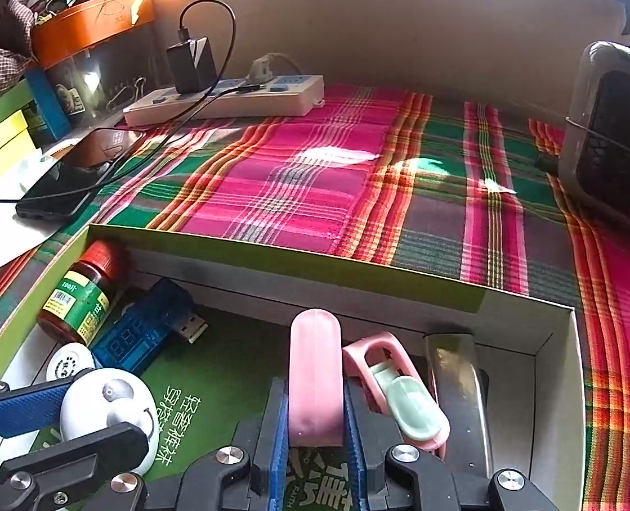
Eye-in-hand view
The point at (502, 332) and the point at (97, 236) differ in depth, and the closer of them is the point at (502, 332).
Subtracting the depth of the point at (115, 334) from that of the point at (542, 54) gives 6.1 in.
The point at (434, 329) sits 5.2 in from the camera.
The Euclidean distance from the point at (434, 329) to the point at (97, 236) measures 7.1 in.
